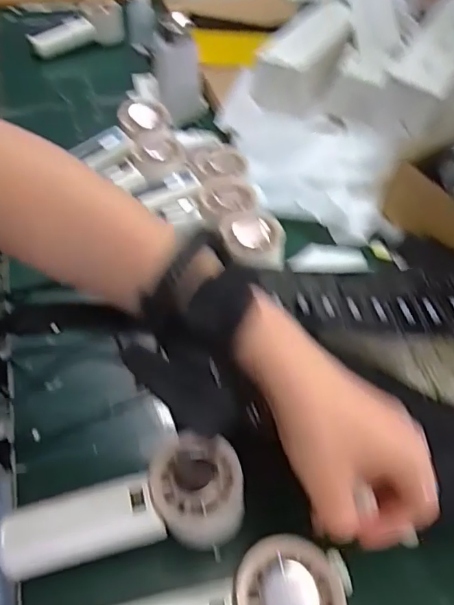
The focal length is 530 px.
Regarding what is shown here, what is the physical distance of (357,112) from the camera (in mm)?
644

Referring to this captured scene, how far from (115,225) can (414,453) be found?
19.1 cm

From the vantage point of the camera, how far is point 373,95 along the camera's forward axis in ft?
2.01

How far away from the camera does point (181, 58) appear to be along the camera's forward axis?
2.186 feet

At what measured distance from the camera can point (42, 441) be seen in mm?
406

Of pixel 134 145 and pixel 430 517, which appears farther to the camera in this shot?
pixel 134 145

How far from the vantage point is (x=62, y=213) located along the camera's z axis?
269 mm

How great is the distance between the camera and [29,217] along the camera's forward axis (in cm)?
26.8

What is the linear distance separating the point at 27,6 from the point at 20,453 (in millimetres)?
877

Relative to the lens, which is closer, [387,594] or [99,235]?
[99,235]

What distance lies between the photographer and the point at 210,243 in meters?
0.29

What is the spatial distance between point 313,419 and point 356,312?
6.48 inches

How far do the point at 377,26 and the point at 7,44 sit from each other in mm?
583

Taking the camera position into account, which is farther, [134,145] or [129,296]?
[134,145]

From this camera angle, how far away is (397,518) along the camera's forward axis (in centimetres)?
29.7

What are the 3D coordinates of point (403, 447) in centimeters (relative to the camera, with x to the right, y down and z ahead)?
(8.8, 7.2, 27.5)

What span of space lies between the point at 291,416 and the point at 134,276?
0.350 feet

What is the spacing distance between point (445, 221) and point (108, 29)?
0.63 m

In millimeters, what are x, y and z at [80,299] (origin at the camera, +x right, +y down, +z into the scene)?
(-132, -3, 471)

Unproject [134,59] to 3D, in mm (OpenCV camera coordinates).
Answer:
(-157, -410, 869)

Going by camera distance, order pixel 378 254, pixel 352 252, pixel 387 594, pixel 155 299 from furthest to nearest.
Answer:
pixel 378 254, pixel 352 252, pixel 387 594, pixel 155 299

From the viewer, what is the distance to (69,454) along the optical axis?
40.2 cm

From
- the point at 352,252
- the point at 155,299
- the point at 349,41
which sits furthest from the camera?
the point at 349,41
